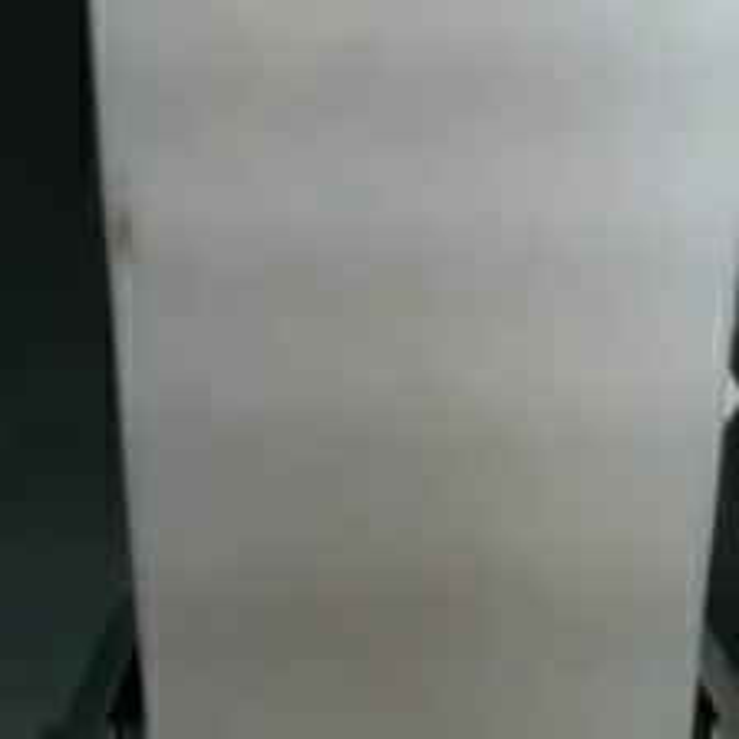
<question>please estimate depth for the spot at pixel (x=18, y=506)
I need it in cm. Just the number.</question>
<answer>22.4</answer>
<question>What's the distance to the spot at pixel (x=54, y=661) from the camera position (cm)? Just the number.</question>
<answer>23.7</answer>
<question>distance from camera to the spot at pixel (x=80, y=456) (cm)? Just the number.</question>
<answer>22.3</answer>
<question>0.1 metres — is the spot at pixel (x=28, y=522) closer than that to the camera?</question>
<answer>nope</answer>
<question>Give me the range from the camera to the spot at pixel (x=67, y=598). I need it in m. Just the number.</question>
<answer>0.233</answer>
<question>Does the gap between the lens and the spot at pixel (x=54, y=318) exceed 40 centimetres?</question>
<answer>nope</answer>
